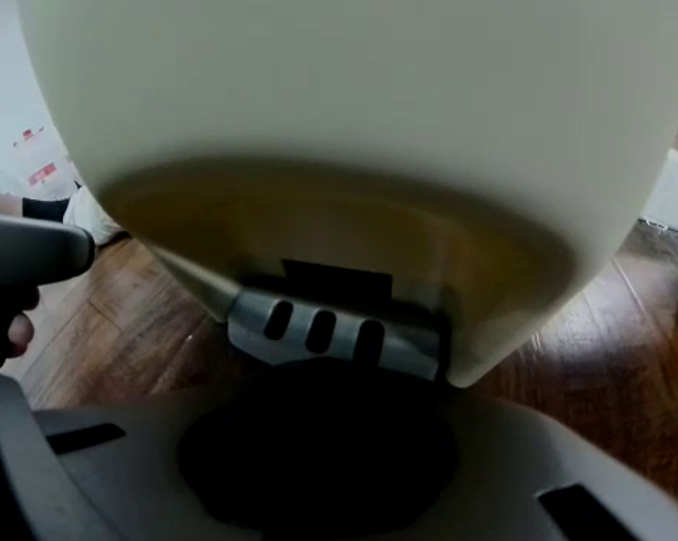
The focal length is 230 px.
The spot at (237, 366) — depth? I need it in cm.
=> Around 12.1 cm
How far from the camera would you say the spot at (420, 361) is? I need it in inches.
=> Around 4.4 in
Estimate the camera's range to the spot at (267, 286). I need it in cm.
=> Around 12.3 cm
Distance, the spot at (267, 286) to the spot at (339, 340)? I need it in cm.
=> Around 4.9 cm
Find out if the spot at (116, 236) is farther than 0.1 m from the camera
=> Yes
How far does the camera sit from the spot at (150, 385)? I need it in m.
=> Around 0.105 m
